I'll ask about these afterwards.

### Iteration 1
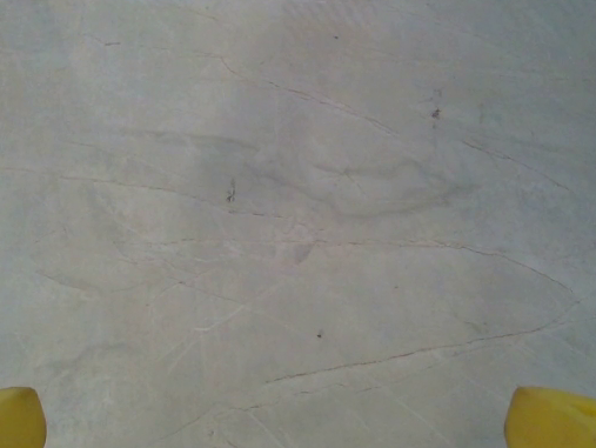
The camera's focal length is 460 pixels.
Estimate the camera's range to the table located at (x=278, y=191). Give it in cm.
19.7 cm.
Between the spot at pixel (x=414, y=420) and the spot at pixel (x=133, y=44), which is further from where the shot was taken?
The spot at pixel (x=133, y=44).
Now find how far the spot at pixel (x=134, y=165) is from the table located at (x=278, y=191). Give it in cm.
6.5 cm.

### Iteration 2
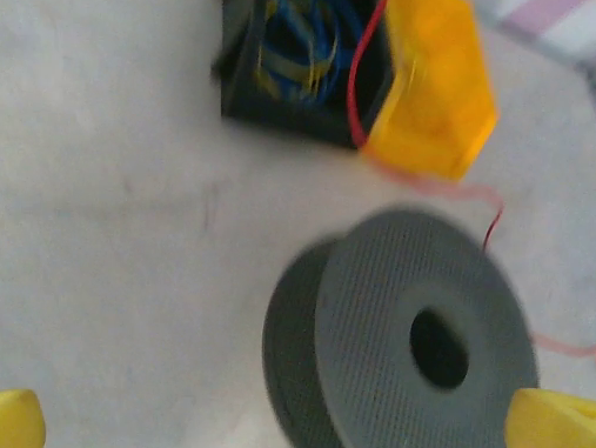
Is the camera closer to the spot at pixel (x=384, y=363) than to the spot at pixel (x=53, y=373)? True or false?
False.
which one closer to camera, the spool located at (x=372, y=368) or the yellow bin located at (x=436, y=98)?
The spool.
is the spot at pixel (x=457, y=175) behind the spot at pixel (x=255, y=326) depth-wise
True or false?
True.

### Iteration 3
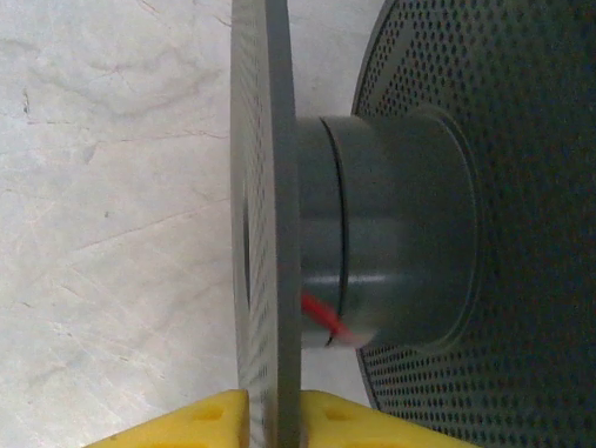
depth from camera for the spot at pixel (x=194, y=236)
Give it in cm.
25.5 cm.
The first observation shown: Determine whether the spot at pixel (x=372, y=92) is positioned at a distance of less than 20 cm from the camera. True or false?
False.

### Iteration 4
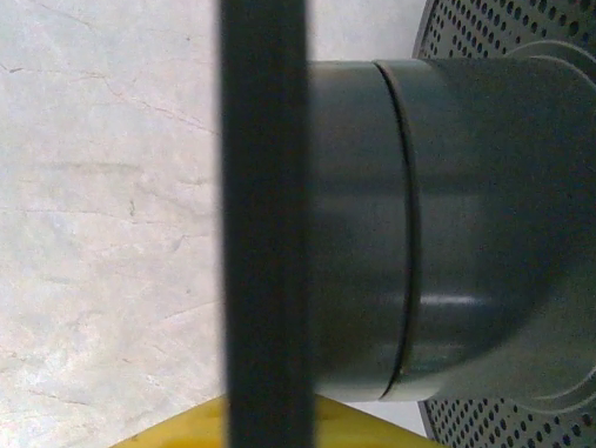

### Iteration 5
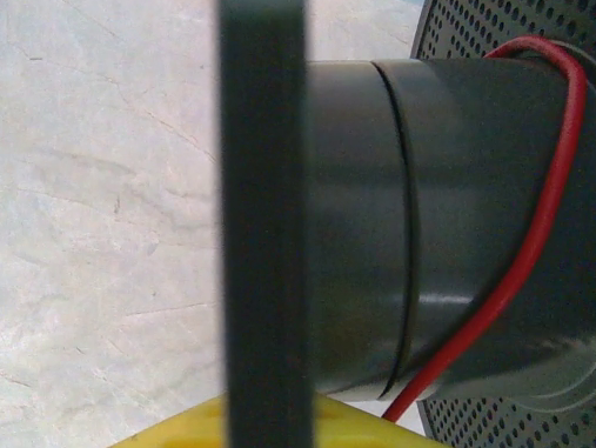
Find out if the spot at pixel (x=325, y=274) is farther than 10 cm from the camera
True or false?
False.

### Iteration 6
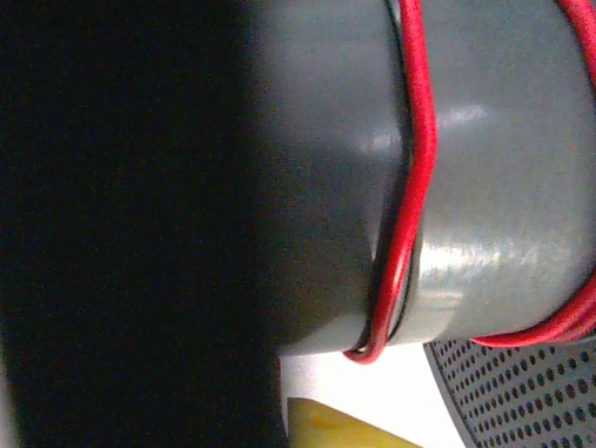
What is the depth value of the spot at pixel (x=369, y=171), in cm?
5.7 cm.
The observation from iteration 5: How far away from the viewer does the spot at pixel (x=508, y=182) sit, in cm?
8.4 cm.
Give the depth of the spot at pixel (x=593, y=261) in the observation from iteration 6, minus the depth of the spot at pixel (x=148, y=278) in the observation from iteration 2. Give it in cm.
-21.6 cm.
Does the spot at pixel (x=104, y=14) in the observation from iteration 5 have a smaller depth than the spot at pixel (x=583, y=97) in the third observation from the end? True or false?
False.
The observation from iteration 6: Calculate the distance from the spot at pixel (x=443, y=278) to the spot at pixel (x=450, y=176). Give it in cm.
1.3 cm.
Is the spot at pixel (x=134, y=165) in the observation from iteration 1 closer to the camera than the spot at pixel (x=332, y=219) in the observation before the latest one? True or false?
False.
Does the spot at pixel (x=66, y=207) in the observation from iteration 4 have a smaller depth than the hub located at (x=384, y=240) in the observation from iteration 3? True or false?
False.
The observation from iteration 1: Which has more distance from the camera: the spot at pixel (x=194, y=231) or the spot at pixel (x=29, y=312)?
The spot at pixel (x=194, y=231).
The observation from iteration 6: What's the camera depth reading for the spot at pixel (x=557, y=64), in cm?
6.4 cm.
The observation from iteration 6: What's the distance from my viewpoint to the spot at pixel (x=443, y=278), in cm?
6.2 cm.
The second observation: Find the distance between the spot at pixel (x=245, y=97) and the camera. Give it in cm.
32.0 cm.
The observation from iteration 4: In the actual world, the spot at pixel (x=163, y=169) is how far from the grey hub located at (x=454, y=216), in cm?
28.9 cm.
